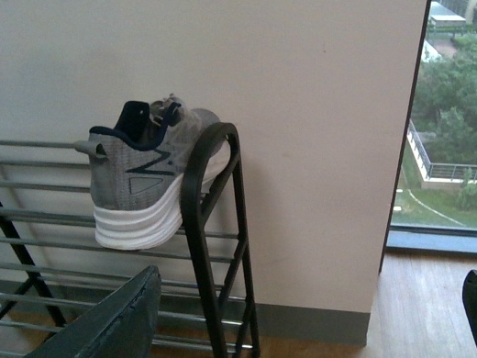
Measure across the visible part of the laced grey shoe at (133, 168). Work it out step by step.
Physical size ≈ 15.9 cm
Endpoints: (105, 246), (158, 101)
Size in the image = √((158 - 105)² + (246 - 101)²) = 154 px
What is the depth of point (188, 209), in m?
0.350
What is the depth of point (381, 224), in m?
0.636
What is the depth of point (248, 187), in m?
0.609
